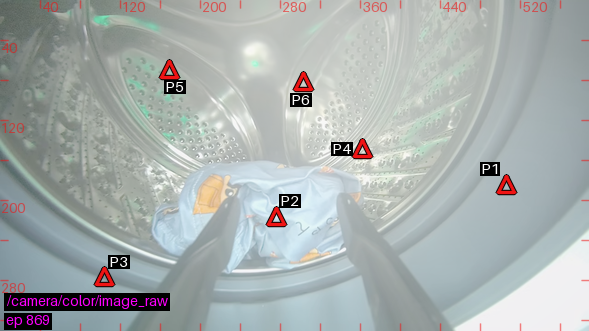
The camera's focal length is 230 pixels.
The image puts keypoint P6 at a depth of 15.3 inches.
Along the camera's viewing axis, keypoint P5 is 14.3 inches out.
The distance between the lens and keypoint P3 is 6.2 inches.
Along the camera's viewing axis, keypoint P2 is 7.0 inches out.
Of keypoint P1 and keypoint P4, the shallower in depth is keypoint P1.
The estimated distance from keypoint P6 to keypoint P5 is 8.7 inches.
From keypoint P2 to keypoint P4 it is 12.7 inches.
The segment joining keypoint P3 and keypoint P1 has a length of 10.3 inches.
